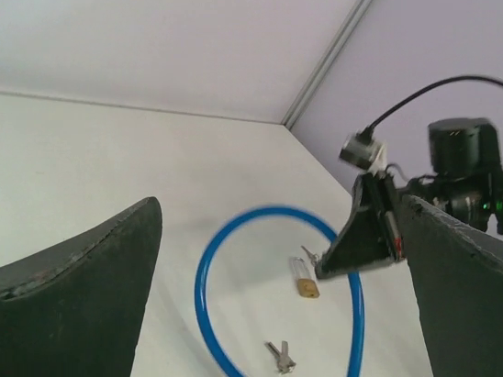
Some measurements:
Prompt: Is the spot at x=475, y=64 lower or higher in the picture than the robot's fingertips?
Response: higher

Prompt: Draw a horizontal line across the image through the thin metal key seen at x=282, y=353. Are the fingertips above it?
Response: yes

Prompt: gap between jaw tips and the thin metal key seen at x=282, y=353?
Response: 0.398 meters

